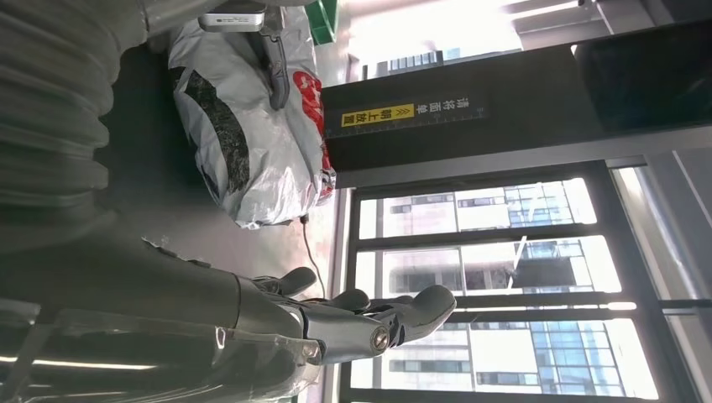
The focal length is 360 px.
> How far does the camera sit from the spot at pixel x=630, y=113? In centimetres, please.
Maybe 33.9 centimetres.
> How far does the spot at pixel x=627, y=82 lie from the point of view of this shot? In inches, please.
13.8 inches.
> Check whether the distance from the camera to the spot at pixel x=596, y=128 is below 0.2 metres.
no
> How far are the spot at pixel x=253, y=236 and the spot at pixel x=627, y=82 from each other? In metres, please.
I get 0.429 metres.
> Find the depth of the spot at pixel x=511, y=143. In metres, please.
Close to 0.365 metres.
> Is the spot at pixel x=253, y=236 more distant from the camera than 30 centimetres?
yes
